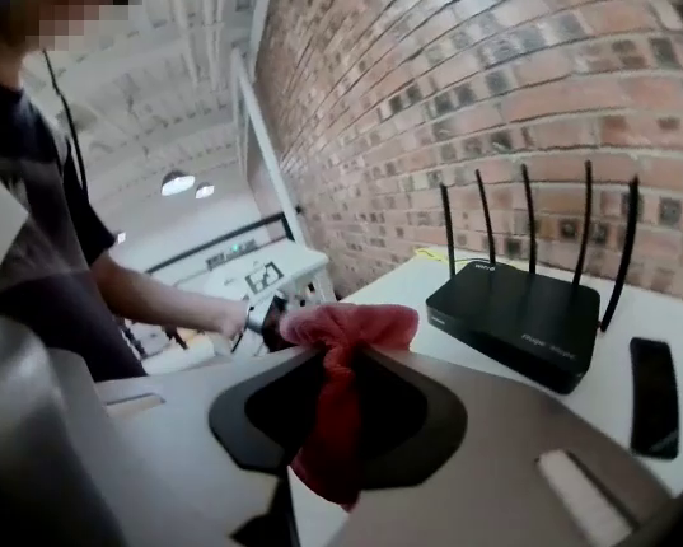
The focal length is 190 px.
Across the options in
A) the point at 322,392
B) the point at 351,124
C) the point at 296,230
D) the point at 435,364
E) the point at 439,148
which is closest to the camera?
the point at 435,364

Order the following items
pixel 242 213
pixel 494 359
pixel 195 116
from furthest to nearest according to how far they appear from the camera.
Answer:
pixel 242 213, pixel 195 116, pixel 494 359

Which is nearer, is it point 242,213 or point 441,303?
point 441,303

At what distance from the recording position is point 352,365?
0.363ft

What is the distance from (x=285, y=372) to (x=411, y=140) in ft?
2.01

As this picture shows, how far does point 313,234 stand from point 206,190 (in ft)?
13.77

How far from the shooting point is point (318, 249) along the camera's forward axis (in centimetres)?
178.0

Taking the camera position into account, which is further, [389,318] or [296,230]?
[296,230]

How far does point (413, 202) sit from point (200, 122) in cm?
357.2

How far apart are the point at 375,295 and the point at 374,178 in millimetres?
476

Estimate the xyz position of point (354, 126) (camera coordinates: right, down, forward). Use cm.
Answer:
(4.8, -56.2, 61.0)

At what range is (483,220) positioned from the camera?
15.90 inches

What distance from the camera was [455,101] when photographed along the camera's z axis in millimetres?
294

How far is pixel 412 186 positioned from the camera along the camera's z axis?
21.52 inches

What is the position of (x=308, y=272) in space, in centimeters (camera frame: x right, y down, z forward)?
(-13.6, -0.2, 78.3)

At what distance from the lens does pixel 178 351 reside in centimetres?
164.3

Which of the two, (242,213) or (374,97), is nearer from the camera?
(374,97)

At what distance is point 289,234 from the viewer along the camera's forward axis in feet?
5.40

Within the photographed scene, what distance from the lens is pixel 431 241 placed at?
1.944 ft

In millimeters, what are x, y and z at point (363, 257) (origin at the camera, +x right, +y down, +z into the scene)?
(123, -89, 1082)

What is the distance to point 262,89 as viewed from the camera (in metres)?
1.15

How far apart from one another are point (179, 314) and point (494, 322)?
445 millimetres

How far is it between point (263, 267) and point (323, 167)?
89.8 centimetres
